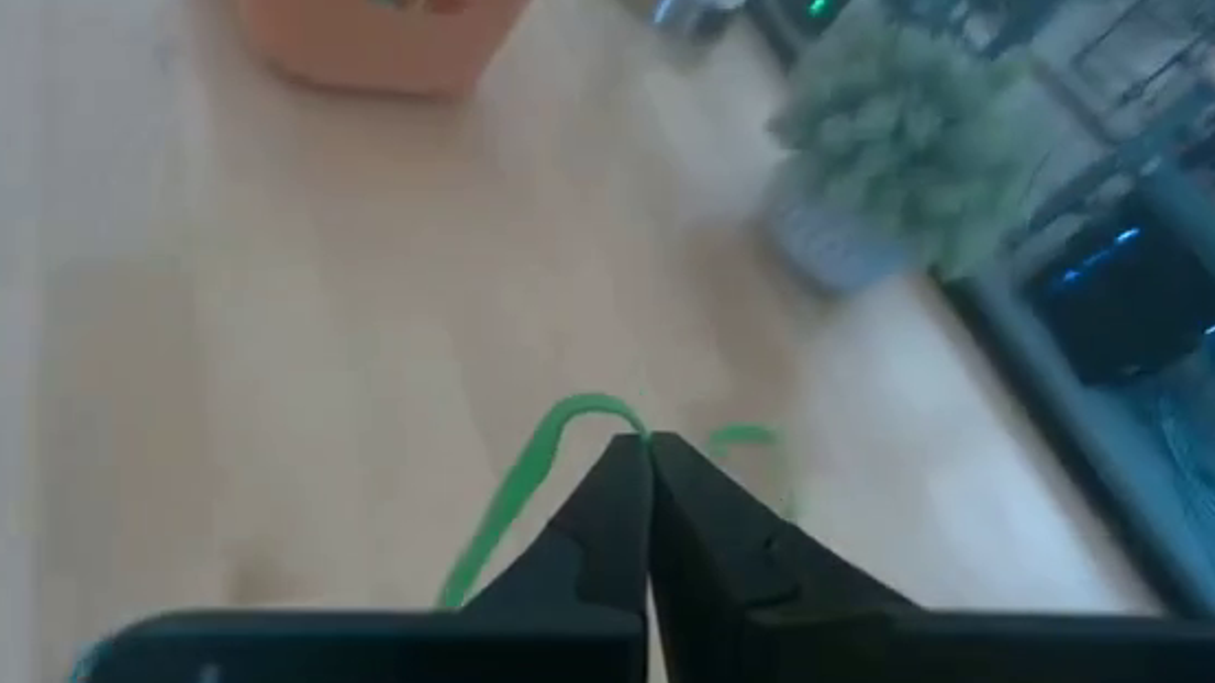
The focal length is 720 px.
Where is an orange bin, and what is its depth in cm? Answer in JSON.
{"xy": [376, 31], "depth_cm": 32.2}
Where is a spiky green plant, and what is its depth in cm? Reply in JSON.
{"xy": [908, 141], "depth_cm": 35.5}
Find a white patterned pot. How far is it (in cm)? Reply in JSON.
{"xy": [829, 244], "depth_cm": 40.4}
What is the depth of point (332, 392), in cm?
25.8
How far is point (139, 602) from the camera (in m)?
0.20
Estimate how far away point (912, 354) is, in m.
0.46
